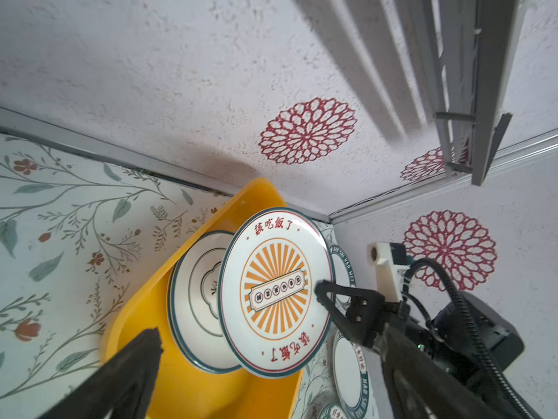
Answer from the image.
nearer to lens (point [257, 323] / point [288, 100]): Point [257, 323].
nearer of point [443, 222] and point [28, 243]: Point [28, 243].
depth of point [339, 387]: 53.4 cm.
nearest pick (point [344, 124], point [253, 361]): Point [253, 361].
